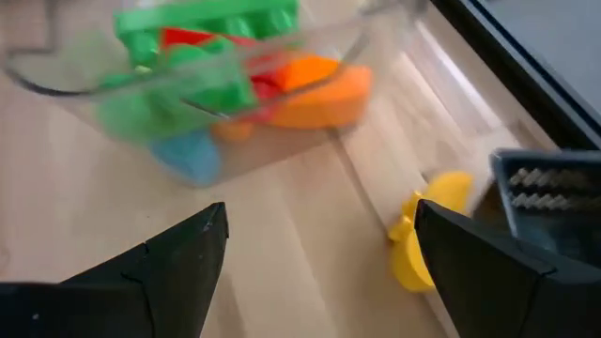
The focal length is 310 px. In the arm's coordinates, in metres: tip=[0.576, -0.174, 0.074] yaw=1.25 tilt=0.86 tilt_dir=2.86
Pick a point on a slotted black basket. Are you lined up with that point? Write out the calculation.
Slotted black basket: at (547, 181)
Where the gripper would land if it went straight down: (324, 259)
Offset right in the image ≈ 0.112 m
Offset up in the image ≈ 0.030 m
Image right, in the arm's axes = (cos(yaw), sin(yaw)) = (cos(1.25), sin(1.25)) = (0.315, 0.949)
Image up, in the arm's axes = (-sin(yaw), cos(yaw)) = (-0.949, 0.315)
Move = offset right · image right + offset up · image up = 0.112 · (0.315, 0.949) + 0.030 · (-0.949, 0.315) = (0.007, 0.116) m
New position = tip + move = (0.576, -0.174) + (0.007, 0.116) = (0.583, -0.058) m
Distance to move = √(0.007² + 0.116²) = 0.116 m
Lined up (within 0.02 m)? 0.116 ≥ 0.02, so no
